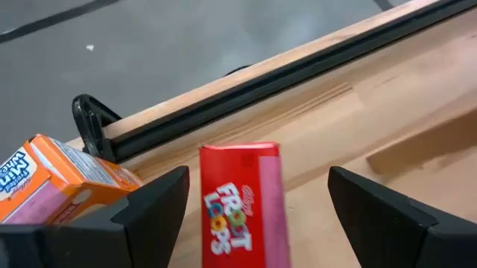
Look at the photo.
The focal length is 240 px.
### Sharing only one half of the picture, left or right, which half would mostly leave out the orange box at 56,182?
right

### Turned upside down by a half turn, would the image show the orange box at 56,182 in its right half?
yes

